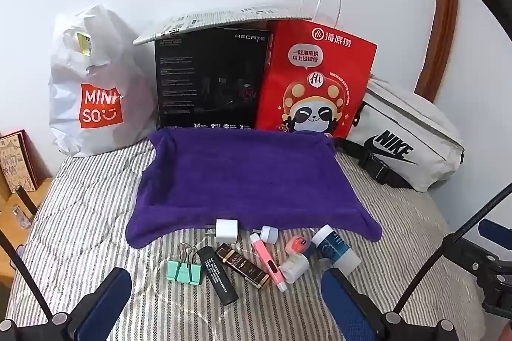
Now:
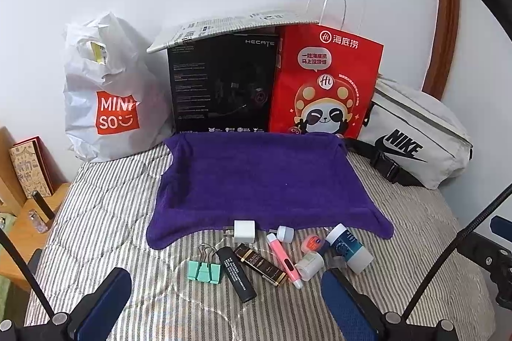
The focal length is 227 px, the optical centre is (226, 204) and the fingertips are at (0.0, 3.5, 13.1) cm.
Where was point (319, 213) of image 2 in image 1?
[305, 214]
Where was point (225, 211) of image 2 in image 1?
[208, 210]
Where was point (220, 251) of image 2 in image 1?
[200, 251]
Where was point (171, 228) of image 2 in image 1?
[151, 226]
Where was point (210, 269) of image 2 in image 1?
[190, 269]
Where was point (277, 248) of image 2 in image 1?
[260, 249]
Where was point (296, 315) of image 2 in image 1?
[279, 319]
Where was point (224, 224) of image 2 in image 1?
[207, 223]
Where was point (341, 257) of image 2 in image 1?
[328, 259]
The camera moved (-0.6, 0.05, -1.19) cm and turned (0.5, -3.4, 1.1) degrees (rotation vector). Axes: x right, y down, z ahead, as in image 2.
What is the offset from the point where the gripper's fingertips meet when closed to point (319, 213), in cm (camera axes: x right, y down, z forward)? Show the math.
In image 1: (305, 214)
Lens distortion: small
Corrected for the turn = (305, 214) rotated by (-0.5, 3.4, -1.1) degrees = (321, 215)
Shift in x = 321 - 319 = 2 px, too small to triangulate
Estimated depth ≈ 31.2 cm
Right of the camera ≈ 13.5 cm
Down from the camera ≈ 1.3 cm
From the fingertips = (right, down, depth) - fingertips = (13.5, 1.3, 31.2) - (0.0, 3.5, 13.1) = (13.5, -2.2, 18.1) cm
Would the fingertips close on that exact spot? no
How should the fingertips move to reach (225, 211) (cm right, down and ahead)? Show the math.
In image 1: (208, 210)
Lens distortion: small
Corrected for the turn = (208, 210) rotated by (-0.5, 3.4, -1.1) degrees = (222, 212)
Shift in x = 222 - 225 = -3 px, too small to triangulate
Estimated depth ≈ 31.1 cm
Right of the camera = (x - centre x) * depth / focal length = (225 - 226) * 31.1 / 227 = -0.1 cm
Down from the camera = (y - centre y) * depth / focal length = (211 - 204) * 31.1 / 227 = 1.0 cm
From the fingertips = (right, down, depth) - fingertips = (-0.1, 1.0, 31.1) - (0.0, 3.5, 13.1) = (-0.1, -2.5, 18.0) cm
Would the fingertips close on that exact spot? no
